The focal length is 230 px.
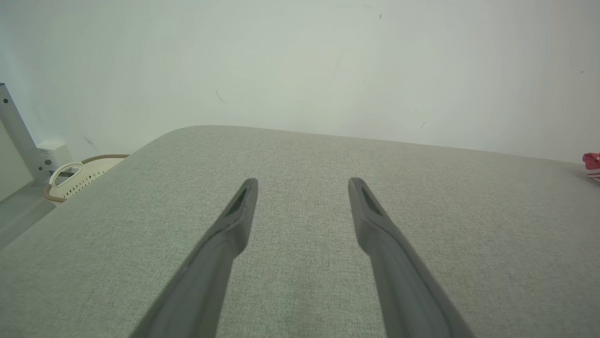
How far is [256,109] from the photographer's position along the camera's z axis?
623 millimetres

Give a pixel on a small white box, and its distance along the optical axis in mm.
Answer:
(54, 152), 675 mm

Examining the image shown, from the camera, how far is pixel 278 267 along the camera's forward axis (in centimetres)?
19.7

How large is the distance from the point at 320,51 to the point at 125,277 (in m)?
0.573

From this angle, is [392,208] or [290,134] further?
[290,134]

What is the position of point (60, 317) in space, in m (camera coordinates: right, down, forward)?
(-0.179, 0.103, 0.156)

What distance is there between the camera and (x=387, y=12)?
504 millimetres

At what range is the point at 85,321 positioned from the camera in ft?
0.510

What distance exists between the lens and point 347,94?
59.3 cm

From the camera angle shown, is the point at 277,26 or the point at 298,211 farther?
the point at 277,26

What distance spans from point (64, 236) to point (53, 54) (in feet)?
2.314

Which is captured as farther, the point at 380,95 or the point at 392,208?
the point at 380,95

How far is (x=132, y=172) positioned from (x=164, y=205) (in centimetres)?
10.9

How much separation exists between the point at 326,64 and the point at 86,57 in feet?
2.125

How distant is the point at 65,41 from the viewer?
56.5 centimetres

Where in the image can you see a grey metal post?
(13, 126)

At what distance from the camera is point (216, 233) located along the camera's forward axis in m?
0.077

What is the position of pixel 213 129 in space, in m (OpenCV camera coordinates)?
(-0.174, -0.101, 0.457)

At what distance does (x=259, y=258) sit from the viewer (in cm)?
20.2
